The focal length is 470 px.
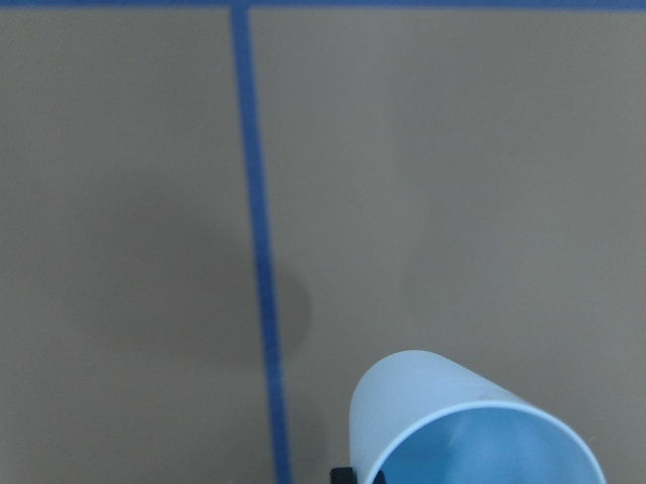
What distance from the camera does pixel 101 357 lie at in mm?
245

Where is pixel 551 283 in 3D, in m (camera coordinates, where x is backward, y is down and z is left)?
(-0.326, 0.028, -0.159)

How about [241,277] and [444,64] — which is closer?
[241,277]

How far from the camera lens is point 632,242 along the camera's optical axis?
344 mm

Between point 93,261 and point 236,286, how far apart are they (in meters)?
0.074

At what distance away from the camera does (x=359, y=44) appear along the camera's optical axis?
10.44 inches

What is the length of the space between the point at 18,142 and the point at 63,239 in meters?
0.050

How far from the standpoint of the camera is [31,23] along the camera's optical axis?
217mm

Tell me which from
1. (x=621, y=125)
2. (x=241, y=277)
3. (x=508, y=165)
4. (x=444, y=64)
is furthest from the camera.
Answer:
(x=621, y=125)

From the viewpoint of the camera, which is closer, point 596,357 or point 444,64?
point 444,64

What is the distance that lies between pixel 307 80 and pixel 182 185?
0.293 ft

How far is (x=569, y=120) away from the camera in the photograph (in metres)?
0.314

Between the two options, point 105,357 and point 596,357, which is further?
point 596,357

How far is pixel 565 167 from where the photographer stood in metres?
0.318

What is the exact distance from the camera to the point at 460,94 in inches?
11.33

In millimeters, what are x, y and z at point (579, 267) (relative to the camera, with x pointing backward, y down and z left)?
(-332, 17, -182)

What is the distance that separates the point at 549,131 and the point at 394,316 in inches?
6.32

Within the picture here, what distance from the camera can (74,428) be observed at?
0.246 meters

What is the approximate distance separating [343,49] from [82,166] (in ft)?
0.498

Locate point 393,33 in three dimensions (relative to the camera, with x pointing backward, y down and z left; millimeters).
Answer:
(-270, -122, -40)

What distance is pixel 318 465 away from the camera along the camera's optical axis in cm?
29.1

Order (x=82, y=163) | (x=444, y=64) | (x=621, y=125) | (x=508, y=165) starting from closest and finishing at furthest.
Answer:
(x=82, y=163), (x=444, y=64), (x=508, y=165), (x=621, y=125)

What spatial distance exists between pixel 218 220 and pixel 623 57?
29.5 cm
